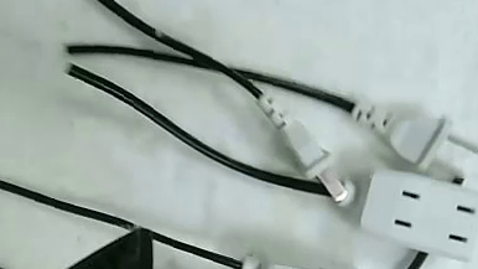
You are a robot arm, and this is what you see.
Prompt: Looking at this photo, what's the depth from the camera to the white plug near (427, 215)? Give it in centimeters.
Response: That's 22.4 cm.

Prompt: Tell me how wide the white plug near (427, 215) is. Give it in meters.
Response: Just about 0.029 m.

